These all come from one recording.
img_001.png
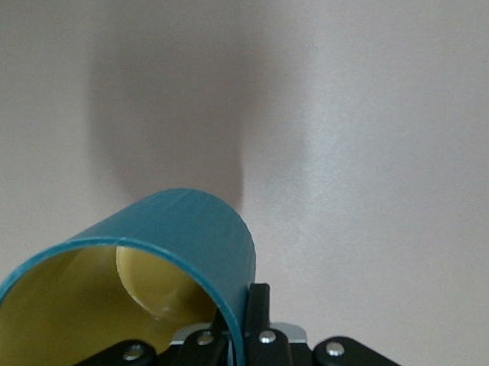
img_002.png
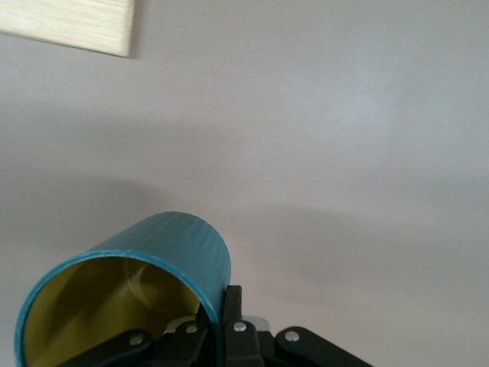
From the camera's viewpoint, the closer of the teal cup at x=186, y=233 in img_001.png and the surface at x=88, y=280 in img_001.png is the teal cup at x=186, y=233 in img_001.png.
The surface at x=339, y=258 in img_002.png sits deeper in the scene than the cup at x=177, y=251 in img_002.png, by 23 cm.
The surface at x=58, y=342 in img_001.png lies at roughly 16 cm from the camera.
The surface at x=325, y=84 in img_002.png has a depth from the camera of 32 cm.
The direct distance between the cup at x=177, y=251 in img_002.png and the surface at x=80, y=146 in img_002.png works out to 25 cm.
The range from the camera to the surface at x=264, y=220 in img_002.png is 35 cm.
